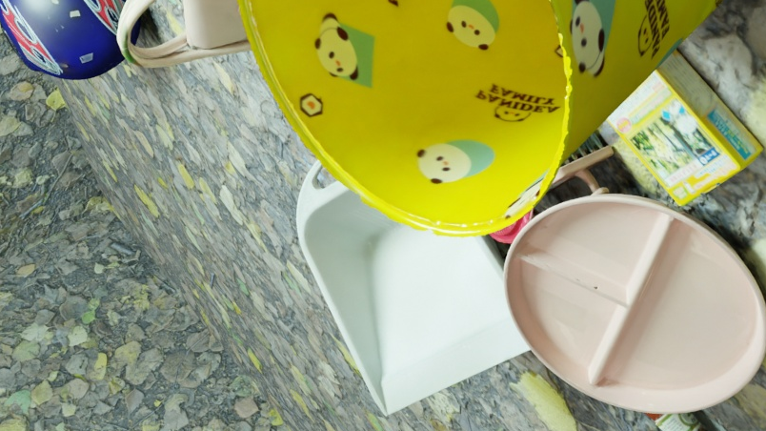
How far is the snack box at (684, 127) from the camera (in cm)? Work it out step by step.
Edges: (640, 84), (725, 181)
Physical size ≈ 10.0 cm
Size in the image = √((725 - 640)² + (181 - 84)²) = 129 px
Focal length ≈ 870 px
Depth = focal length · physical size / size in the image = 870 · 10.0 / 129 = 67.4 cm
